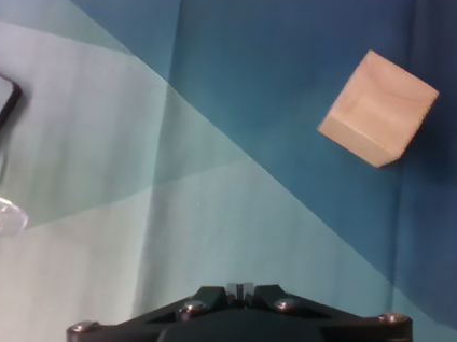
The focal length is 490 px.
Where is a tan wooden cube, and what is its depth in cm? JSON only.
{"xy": [378, 109], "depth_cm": 35.9}
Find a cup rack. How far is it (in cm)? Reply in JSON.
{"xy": [13, 89], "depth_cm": 40.8}
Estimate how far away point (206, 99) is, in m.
0.420
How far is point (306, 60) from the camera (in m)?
0.427
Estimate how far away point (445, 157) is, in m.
0.416
